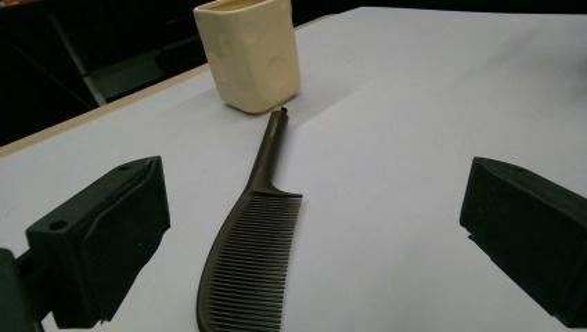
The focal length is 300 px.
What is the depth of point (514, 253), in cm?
7.5
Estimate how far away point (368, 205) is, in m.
0.21
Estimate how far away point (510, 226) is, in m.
0.08
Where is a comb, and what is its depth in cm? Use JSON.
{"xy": [241, 288], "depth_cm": 17.0}
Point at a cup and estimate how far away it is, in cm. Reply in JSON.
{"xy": [245, 26], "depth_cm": 27.7}
